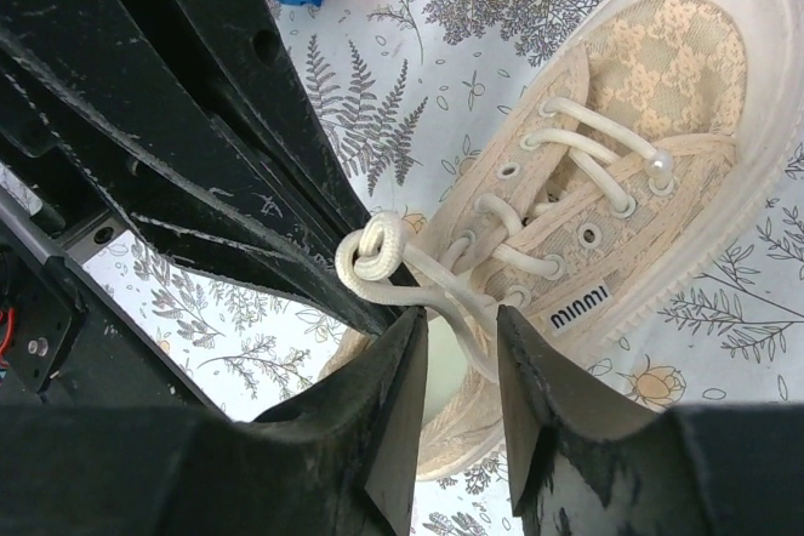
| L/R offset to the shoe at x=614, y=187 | 0.050 m to the right. |
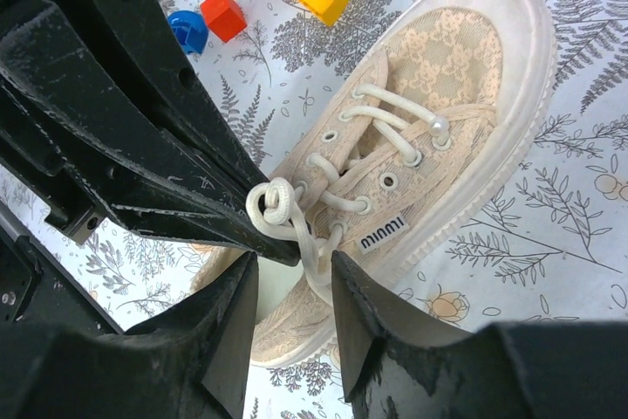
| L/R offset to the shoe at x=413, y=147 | 0.055 m to the right. |
